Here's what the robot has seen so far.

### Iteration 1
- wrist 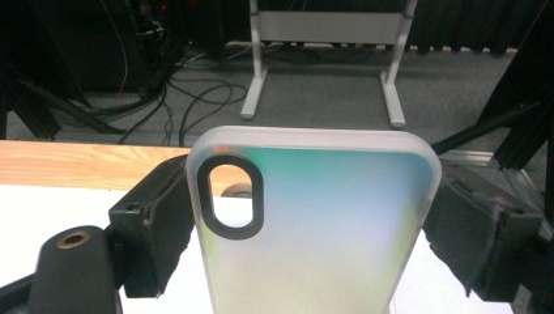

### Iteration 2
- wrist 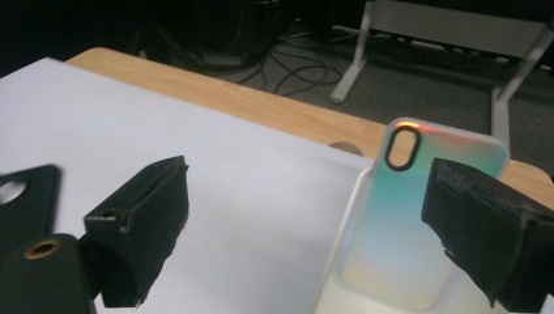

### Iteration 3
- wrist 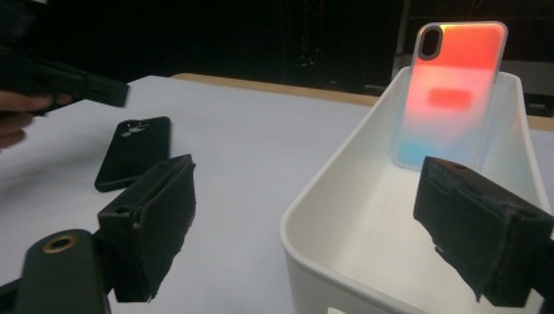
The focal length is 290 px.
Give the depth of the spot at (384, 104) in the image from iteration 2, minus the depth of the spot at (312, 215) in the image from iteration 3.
133 cm
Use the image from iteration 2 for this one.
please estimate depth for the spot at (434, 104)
148 cm
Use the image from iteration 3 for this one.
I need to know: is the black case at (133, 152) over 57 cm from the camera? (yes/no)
No
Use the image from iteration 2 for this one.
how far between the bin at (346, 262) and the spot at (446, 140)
12 cm
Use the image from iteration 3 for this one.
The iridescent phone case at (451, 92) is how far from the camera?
28 cm
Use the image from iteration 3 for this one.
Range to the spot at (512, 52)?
147 cm
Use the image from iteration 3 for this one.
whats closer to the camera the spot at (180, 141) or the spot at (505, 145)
The spot at (505, 145)
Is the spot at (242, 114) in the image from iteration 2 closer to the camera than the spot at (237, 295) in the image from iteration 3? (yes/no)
No
